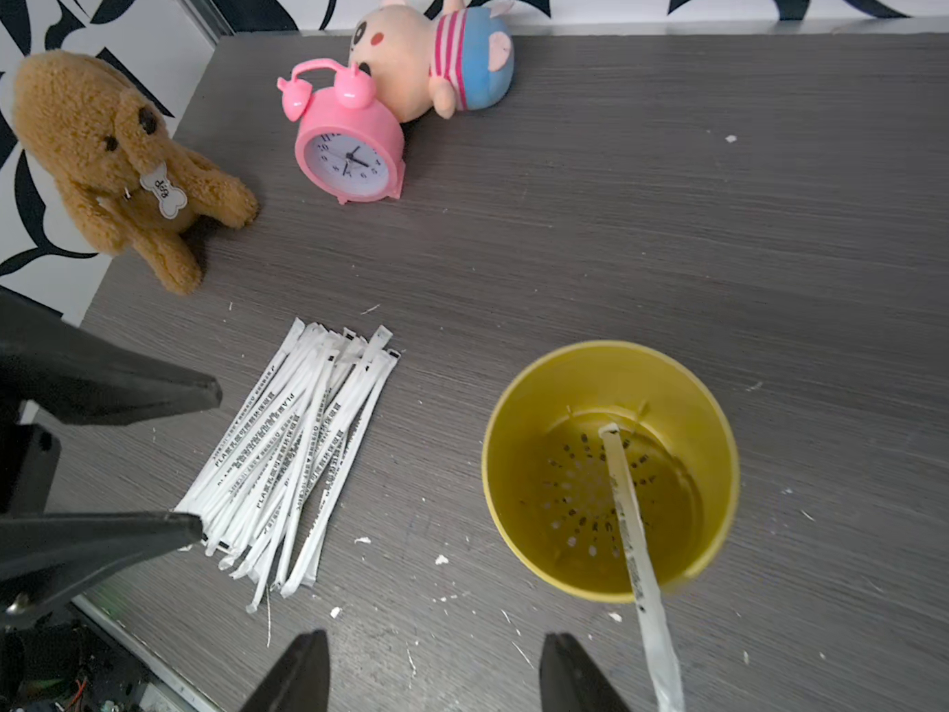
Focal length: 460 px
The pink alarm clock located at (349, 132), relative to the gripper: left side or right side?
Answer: left
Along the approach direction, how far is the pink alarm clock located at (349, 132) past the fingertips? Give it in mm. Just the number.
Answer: 413
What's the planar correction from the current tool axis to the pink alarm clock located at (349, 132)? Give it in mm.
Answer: left: 88 / up: 97
